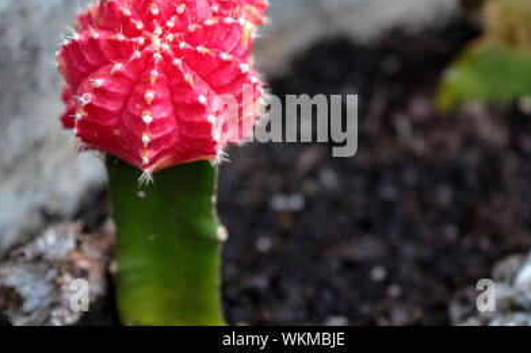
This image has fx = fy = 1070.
How much distance separates the camera from the green cactus stem located at (x=167, y=245)? -> 24.4 centimetres
Tell me which of the lichen-covered rock located at (x=56, y=275) and point (x=295, y=185) sits nearer to the lens. -> the lichen-covered rock located at (x=56, y=275)
If I'm looking through this camera, how far away is the cactus crown? -> 21.4 centimetres
